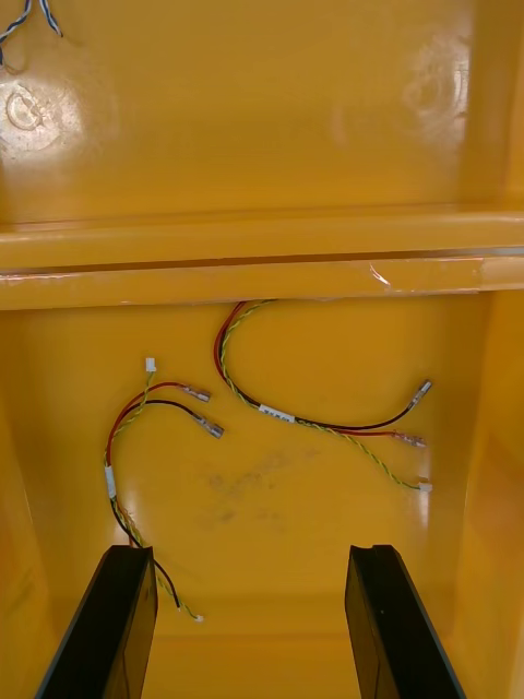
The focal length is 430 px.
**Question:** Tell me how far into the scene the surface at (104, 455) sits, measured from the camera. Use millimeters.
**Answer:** About 279 millimeters

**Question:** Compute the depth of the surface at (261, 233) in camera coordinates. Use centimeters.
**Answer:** About 17.9 centimeters

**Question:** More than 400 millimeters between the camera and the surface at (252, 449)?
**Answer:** No

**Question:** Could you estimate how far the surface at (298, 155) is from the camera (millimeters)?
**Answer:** About 228 millimeters

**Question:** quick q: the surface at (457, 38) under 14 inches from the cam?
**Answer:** Yes

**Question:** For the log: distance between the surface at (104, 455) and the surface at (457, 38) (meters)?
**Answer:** About 0.306 meters

